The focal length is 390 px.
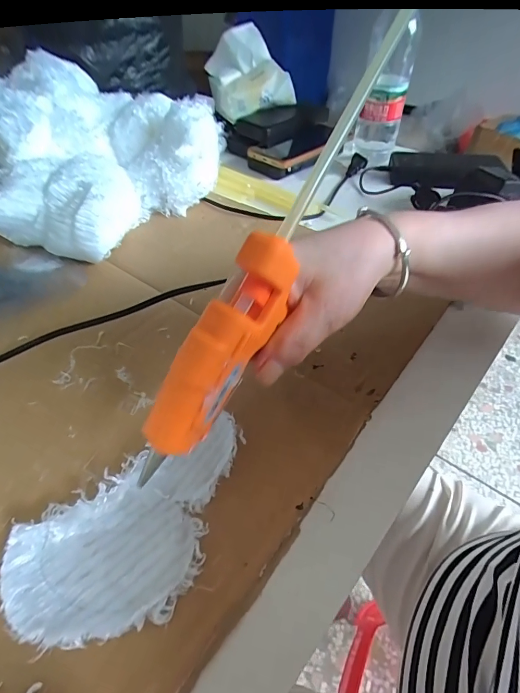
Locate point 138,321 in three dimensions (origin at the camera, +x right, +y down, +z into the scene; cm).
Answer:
(-11.2, -2.3, 35.5)

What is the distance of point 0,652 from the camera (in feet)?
0.610

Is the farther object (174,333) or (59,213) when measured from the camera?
(59,213)

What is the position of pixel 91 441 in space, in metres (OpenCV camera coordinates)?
(-0.116, 0.065, 0.266)

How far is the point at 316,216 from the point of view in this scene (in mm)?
488

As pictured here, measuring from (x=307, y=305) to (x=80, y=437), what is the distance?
0.183 metres

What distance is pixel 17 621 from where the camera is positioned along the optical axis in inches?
7.51

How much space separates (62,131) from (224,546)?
52.6cm

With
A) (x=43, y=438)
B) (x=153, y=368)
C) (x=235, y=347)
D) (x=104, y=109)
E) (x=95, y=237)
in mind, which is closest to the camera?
(x=235, y=347)

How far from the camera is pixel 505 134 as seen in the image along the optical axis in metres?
2.156

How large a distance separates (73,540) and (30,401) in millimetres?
121

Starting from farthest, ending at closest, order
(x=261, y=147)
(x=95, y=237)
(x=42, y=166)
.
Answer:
1. (x=261, y=147)
2. (x=42, y=166)
3. (x=95, y=237)

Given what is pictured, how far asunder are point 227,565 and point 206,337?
133mm

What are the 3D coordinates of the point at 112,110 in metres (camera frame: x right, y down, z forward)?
(-0.207, -0.331, 0.542)

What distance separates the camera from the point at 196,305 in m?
0.371

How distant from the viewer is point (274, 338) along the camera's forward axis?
0.204 metres

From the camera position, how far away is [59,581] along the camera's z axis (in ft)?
0.670

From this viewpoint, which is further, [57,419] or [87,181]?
[87,181]

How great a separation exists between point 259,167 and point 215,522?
515 millimetres

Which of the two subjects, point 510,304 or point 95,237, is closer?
point 510,304

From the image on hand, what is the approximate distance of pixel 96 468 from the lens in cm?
25.2

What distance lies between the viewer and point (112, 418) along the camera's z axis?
27.7cm

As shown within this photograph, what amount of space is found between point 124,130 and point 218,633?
0.573 metres
